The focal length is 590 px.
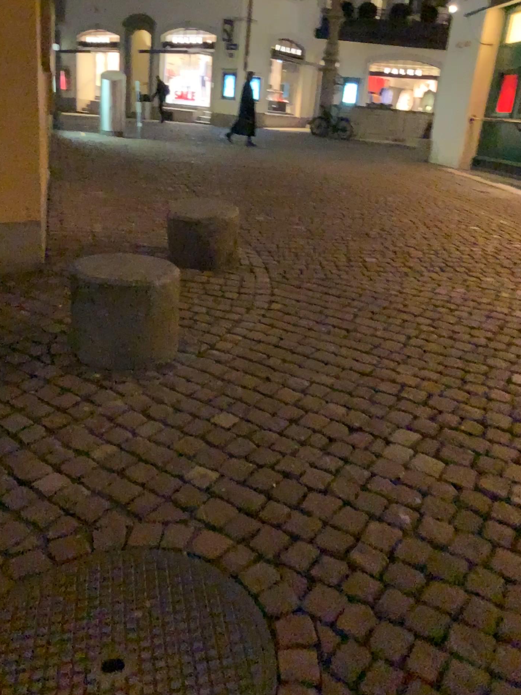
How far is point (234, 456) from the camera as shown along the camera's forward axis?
2.12m

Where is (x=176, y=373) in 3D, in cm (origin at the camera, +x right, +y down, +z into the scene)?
(-39, 12, 270)

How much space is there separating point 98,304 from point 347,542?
58.6 inches

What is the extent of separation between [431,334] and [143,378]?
62.5 inches

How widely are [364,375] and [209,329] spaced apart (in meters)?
0.92

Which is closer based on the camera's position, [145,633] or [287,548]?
[145,633]

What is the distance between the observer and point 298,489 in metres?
1.95

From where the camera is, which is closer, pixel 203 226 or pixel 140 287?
pixel 140 287

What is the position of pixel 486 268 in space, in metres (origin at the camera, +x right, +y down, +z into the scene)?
(1.72, -0.61, 4.46)

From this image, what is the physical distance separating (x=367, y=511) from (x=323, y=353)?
47.0 inches

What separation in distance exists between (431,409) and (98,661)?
5.31 feet

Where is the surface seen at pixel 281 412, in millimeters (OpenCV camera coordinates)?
(87, 265, 2413)

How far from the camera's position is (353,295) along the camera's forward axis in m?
3.78

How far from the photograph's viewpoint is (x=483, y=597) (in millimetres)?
1550

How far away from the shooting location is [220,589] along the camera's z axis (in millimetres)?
1551

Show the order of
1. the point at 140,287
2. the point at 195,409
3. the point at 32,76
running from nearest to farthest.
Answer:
the point at 195,409 < the point at 140,287 < the point at 32,76

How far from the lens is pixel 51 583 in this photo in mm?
1558

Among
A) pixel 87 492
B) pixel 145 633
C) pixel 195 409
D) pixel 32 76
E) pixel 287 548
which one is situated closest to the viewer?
pixel 145 633

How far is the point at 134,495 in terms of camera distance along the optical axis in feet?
6.24

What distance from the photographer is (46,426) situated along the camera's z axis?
227 centimetres

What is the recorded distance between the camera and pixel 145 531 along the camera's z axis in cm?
175

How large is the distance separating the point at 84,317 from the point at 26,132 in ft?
4.67
